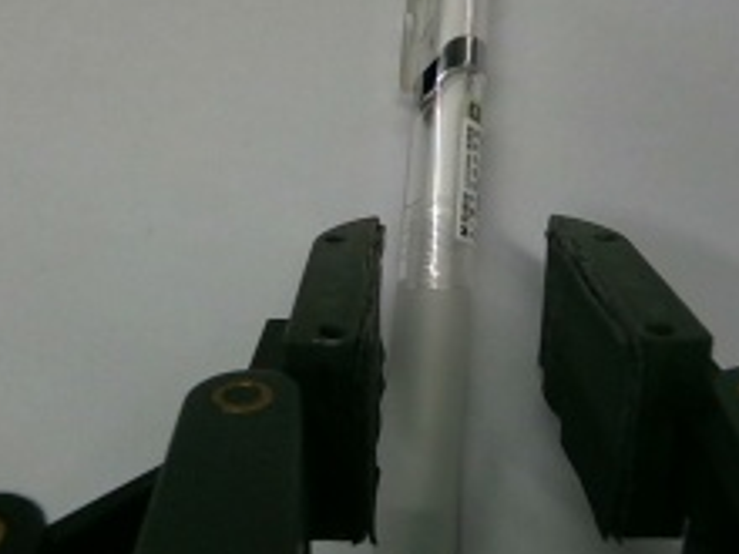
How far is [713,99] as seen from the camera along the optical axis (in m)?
0.119

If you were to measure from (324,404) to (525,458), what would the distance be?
0.048m

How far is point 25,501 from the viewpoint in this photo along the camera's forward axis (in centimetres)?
6.3

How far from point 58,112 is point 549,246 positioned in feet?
0.319

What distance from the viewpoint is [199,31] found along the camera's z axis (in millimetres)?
138

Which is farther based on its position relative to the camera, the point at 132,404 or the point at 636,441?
the point at 132,404

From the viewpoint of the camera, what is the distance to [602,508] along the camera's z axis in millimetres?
78

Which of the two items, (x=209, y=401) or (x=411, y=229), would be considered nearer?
(x=209, y=401)

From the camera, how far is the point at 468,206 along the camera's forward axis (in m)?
0.116

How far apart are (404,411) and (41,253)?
0.072 meters

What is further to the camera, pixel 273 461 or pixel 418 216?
pixel 418 216

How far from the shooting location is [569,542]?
0.106m

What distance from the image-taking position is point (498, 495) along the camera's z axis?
110 millimetres

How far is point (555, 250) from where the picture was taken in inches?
3.56

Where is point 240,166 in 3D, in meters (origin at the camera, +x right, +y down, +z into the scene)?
(-0.023, -0.020, 0.129)

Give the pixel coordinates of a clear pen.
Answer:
(448, 78)

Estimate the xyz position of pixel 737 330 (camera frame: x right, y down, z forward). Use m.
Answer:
(0.056, 0.008, 0.109)

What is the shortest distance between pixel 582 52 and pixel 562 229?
0.149 ft
